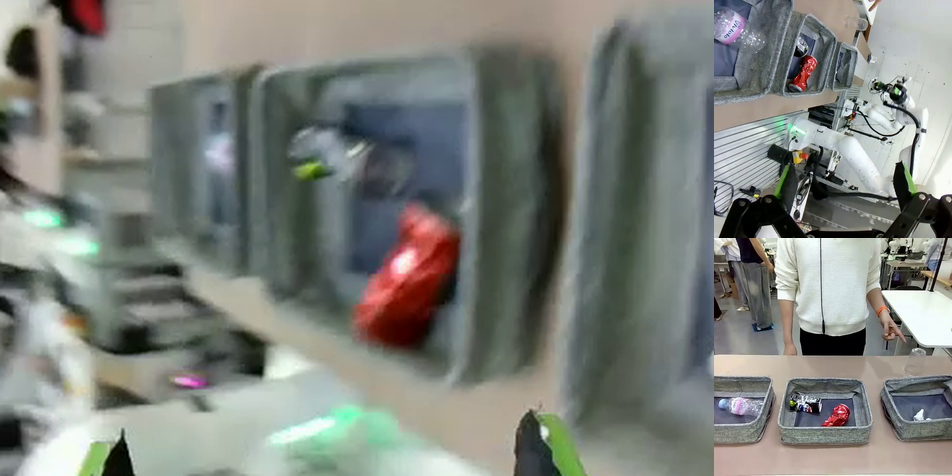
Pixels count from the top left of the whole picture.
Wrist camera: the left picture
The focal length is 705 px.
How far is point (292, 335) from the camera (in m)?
0.80
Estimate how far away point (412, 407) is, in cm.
60.0
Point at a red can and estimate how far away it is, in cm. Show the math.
Position in the image: (404, 278)
Edges: (381, 266), (447, 298)
Apparent size = √((447 − 381)² + (298 − 266)²) = 73 px
Real size ≈ 5.6 cm
Distance = focal length × real size ÷ apparent size = 705 × 5.6 ÷ 73 = 54.1 cm
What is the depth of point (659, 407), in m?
0.36
